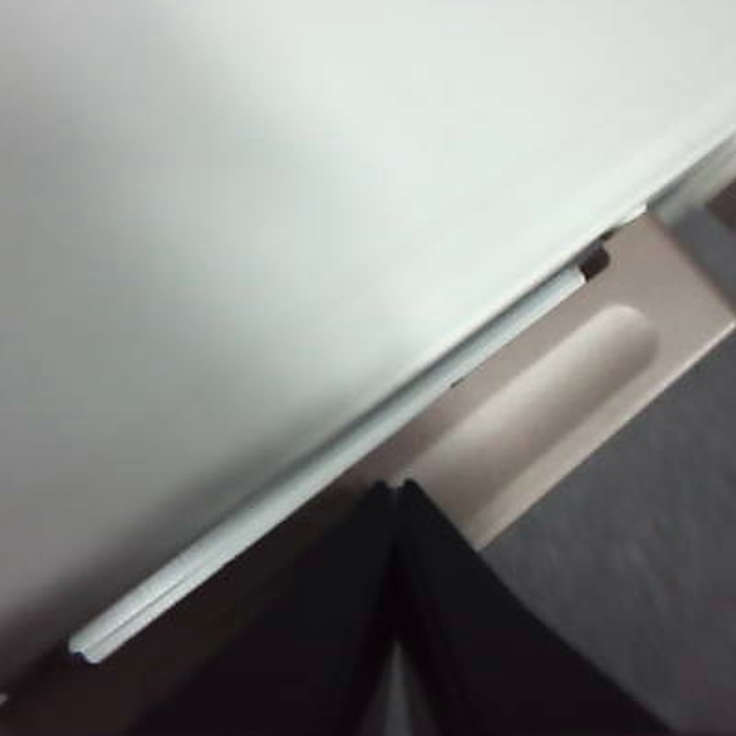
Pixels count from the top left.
Query: by how far is the oven near (254, 135) above or below the gripper axis in the wrist cam image
Measure in centimetres. Round it.
Result: Up 5 cm
Query: Gripper needs to face the handle bar near (568, 394). What's the shift across and up/down, in centimetres? Round it.
Result: Right 3 cm, then up 1 cm
Query: how far do I still have to push forward to be even with the oven near (254, 135)
Measure in centimetres. Round it.
Result: Approx. 2 cm
Query: sideways move needed to align with the oven near (254, 135), in centimetres? Round it.
Result: Left 2 cm
